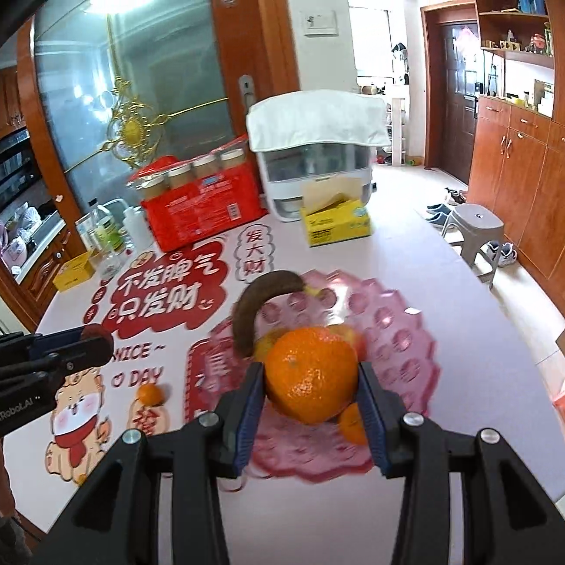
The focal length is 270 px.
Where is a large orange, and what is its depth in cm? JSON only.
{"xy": [310, 365], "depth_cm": 9.9}
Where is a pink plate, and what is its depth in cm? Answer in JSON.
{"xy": [314, 453], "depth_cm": 23.8}
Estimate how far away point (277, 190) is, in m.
0.550
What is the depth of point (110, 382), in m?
0.361
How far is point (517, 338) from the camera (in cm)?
33.3
